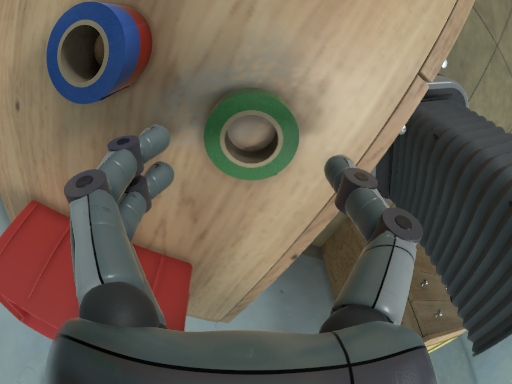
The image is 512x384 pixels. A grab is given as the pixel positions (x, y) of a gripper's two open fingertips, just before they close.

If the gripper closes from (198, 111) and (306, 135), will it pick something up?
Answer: Yes

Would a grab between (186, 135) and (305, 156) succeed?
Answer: Yes

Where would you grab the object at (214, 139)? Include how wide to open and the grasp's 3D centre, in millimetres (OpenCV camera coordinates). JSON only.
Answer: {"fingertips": [[191, 134], [310, 132]], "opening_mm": 85, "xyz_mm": [-3, -42, 157]}

